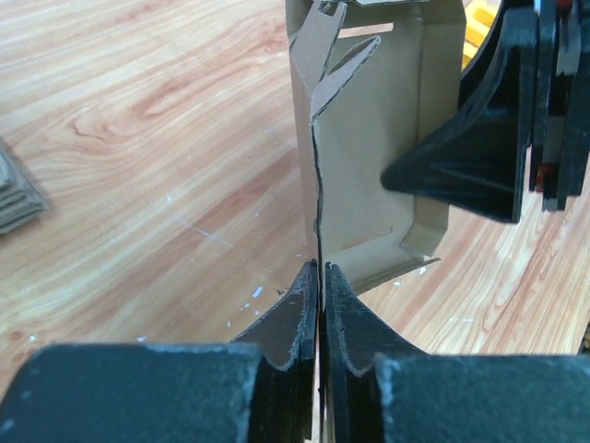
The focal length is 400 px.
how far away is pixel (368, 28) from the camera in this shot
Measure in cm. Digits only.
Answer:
20.4
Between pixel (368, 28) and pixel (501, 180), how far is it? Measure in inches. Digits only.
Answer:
4.1
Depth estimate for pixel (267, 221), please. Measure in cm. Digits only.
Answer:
27.7
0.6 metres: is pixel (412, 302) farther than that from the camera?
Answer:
no
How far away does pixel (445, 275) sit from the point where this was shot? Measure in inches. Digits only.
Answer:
11.7
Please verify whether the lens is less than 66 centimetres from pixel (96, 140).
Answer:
yes
